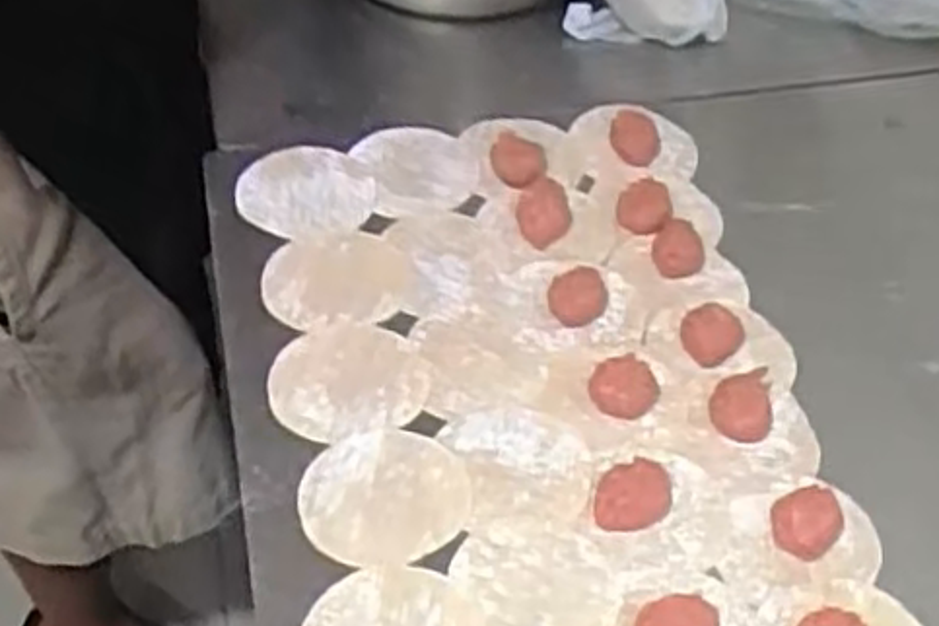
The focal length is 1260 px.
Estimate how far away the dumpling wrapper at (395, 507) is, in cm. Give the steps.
Opposite edges: (296, 498), (472, 498)
Physical span ≈ 9.0 cm
Span in pixels = 472 - 296 = 176 px
Distance = focal length * physical span / span in pixels = 1260 * 9.0 / 176 = 64.4 cm
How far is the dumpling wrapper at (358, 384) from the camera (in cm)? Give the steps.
Opposite edges: (266, 384), (429, 384)
Physical span ≈ 8.9 cm
Span in pixels = 429 - 266 = 163 px
Distance = focal length * physical span / span in pixels = 1260 * 8.9 / 163 = 68.8 cm
